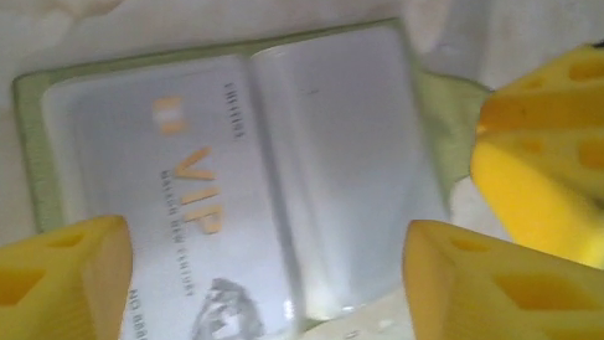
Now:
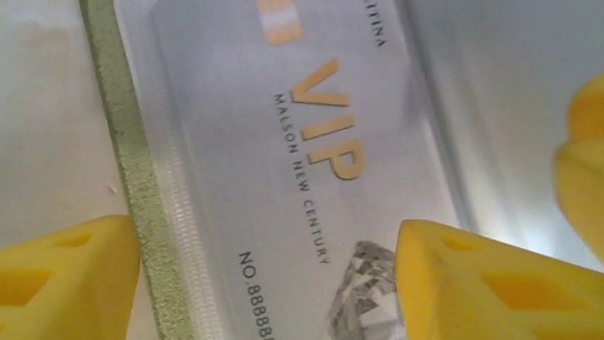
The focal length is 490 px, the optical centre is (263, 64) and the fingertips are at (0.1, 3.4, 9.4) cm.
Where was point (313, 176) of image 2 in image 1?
[185, 231]
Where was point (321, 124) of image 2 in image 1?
[194, 193]
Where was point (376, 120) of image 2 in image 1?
[233, 191]
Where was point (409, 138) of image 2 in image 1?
[255, 204]
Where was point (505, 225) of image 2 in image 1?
[320, 269]
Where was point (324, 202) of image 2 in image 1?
[192, 251]
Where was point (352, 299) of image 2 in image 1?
[208, 321]
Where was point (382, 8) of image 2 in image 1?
[242, 109]
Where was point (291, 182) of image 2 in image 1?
[169, 236]
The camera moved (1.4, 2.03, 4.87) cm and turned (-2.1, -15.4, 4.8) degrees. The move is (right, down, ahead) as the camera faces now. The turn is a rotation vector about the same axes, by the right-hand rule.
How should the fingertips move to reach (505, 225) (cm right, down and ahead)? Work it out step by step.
Same point in image 1: (320, 269)
Lens distortion: too large to triangulate
Depth by eye ≈ 11.6 cm
Right of the camera = (x - centre x) · depth / focal length = (505 - 263) · 11.6 / 490 = 5.7 cm
Down from the camera = (y - centre y) · depth / focal length = (225 - 64) · 11.6 / 490 = 3.8 cm
From the fingertips = (right, down, depth) - fingertips = (5.7, 3.8, 11.6) - (0.1, 3.4, 9.4) = (5.6, 0.4, 2.2) cm
Between the fingers? no
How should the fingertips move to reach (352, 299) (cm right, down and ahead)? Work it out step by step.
Same point in image 1: (208, 321)
Lens distortion: too large to triangulate
Depth by eye ≈ 10.9 cm
Right of the camera = (x - centre x) · depth / focal length = (352 - 263) · 10.9 / 490 = 2.0 cm
Down from the camera = (y - centre y) · depth / focal length = (299 - 64) · 10.9 / 490 = 5.2 cm
From the fingertips = (right, down, depth) - fingertips = (2.0, 5.2, 10.9) - (0.1, 3.4, 9.4) = (1.9, 1.8, 1.5) cm
Between the fingers? no
